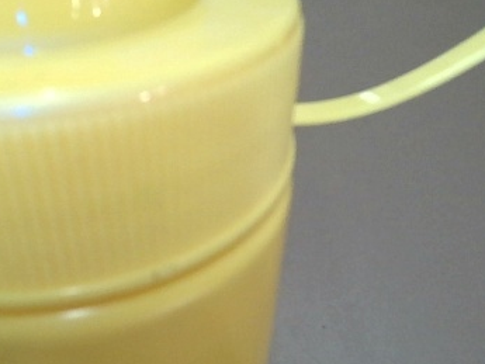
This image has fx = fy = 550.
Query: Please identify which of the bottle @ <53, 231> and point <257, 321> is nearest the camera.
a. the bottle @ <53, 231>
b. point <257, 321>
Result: a. the bottle @ <53, 231>
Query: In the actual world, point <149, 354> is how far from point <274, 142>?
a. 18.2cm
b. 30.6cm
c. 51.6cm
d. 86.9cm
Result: a. 18.2cm
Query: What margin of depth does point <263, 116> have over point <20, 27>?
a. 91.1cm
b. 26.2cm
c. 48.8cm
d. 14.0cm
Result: d. 14.0cm
